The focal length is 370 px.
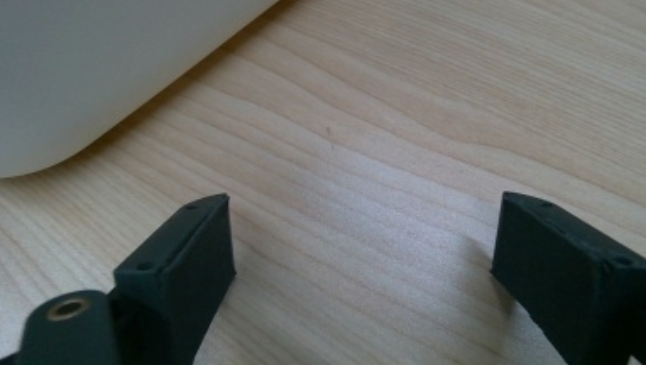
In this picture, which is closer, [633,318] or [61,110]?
[633,318]

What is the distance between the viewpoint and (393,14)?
0.529 ft

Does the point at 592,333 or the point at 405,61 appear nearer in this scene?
the point at 592,333

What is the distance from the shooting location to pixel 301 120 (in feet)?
0.435

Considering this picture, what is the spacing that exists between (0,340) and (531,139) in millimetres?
170

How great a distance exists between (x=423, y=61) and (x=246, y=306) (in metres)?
0.113

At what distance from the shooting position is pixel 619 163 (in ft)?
0.398

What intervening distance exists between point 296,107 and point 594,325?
107mm

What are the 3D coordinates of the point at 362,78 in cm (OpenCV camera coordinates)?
(1.5, -4.0, 14.2)

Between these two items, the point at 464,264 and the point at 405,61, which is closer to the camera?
the point at 464,264

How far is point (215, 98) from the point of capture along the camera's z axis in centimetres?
13.9

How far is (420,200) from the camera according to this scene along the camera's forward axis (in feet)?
0.380

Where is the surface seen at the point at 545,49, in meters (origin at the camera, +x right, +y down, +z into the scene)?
(0.092, -0.055, 0.149)

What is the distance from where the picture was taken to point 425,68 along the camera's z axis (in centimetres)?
14.4

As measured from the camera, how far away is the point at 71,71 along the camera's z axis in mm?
104

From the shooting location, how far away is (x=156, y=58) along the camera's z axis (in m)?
0.122

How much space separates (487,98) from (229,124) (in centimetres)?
9.6

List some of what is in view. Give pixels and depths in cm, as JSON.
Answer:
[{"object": "bin", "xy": [85, 70], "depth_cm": 10.7}]
